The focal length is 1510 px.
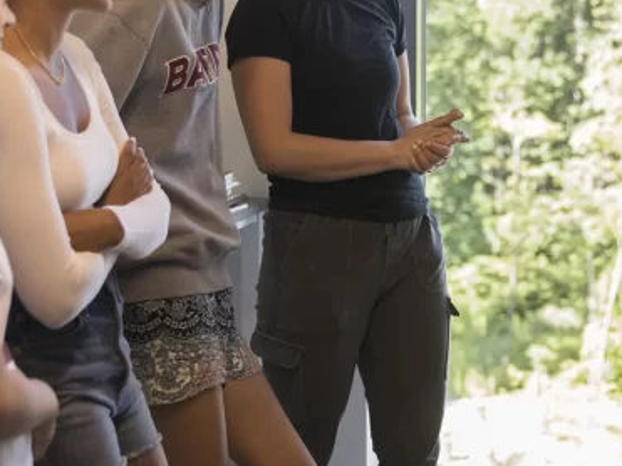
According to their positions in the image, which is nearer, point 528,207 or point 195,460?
point 195,460

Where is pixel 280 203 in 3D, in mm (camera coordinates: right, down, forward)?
(-50, -49, 2555)

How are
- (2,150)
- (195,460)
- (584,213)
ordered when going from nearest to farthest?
1. (2,150)
2. (195,460)
3. (584,213)

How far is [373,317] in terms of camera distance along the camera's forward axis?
2.58 m

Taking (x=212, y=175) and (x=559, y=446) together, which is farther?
(x=559, y=446)

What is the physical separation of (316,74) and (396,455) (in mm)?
678

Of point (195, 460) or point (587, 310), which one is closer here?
point (195, 460)

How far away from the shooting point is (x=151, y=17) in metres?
2.00

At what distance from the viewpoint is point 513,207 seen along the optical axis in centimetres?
344

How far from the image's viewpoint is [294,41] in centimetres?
245

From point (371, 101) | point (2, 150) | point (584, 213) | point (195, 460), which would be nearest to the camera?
point (2, 150)

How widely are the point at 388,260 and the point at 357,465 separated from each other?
85 cm

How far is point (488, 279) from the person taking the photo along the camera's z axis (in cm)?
348

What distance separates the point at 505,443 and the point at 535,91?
82 cm

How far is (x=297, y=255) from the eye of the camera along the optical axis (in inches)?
99.4

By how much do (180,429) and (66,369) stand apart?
493mm

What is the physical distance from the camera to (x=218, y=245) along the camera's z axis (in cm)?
212

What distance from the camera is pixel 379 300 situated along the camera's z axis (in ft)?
8.40

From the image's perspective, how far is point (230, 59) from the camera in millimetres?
2458

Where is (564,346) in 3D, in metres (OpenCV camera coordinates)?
(0.59, 0.26, 3.47)

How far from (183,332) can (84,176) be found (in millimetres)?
514

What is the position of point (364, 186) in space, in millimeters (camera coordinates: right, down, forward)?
(89, -76, 2499)

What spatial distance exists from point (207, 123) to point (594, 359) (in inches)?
63.1
